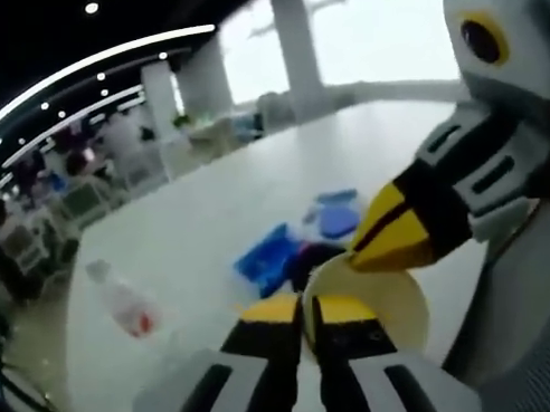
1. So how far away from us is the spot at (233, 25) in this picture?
approx. 341 centimetres
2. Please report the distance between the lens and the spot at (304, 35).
approx. 252 centimetres
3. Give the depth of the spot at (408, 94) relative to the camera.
approx. 201 centimetres
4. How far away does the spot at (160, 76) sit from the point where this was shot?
approx. 458 centimetres
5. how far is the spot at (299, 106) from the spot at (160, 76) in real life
approx. 482 centimetres
